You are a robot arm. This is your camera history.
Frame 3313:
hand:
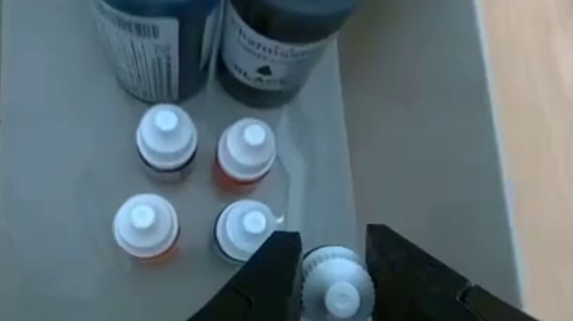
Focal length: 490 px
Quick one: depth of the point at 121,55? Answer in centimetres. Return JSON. {"answer_cm": 13.6}
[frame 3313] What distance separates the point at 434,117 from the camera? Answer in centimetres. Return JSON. {"answer_cm": 13.6}
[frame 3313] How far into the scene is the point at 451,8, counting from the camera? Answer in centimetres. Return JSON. {"answer_cm": 12.7}
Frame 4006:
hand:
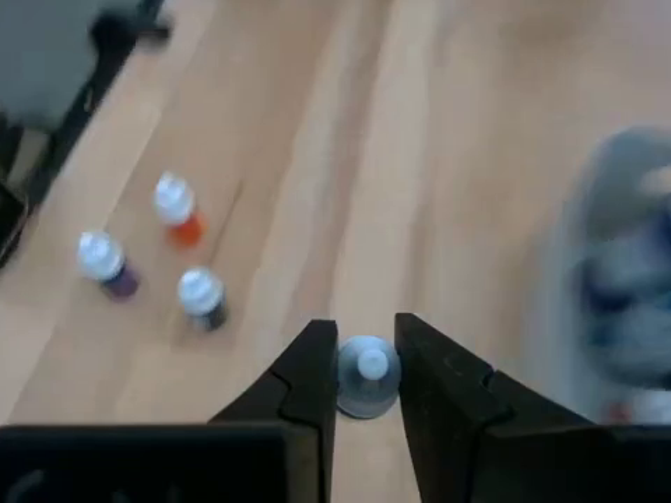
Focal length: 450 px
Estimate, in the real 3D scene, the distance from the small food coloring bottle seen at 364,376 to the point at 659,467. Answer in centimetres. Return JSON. {"answer_cm": 6.2}
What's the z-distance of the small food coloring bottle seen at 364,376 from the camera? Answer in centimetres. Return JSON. {"answer_cm": 9.3}
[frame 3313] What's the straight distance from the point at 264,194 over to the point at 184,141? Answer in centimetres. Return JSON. {"answer_cm": 5.0}
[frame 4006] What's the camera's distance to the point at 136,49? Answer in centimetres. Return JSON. {"answer_cm": 33.8}
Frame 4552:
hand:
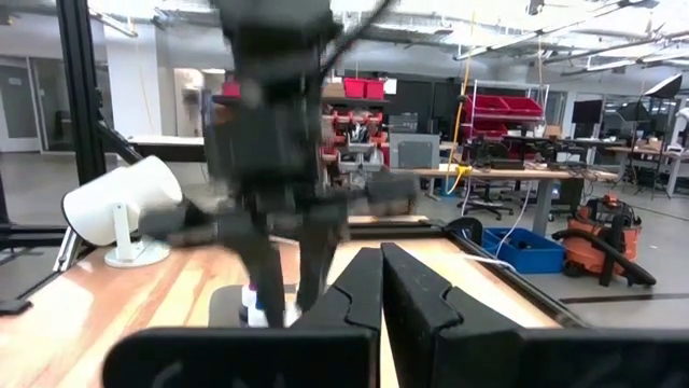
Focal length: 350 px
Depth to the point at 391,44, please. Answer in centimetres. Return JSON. {"answer_cm": 464.4}
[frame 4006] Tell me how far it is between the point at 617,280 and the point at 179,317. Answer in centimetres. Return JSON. {"answer_cm": 22.1}
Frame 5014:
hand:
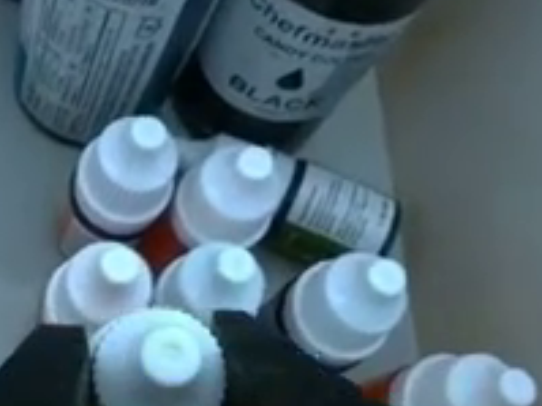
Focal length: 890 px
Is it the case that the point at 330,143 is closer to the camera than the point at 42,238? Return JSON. {"answer": false}
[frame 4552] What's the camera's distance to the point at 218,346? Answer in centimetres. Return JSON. {"answer_cm": 3.5}
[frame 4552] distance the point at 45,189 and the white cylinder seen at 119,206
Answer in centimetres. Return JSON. {"answer_cm": 373.6}
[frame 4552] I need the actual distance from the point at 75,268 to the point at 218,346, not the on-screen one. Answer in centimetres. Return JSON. {"answer_cm": 69.4}
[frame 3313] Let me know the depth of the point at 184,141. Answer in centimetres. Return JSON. {"answer_cm": 13.5}
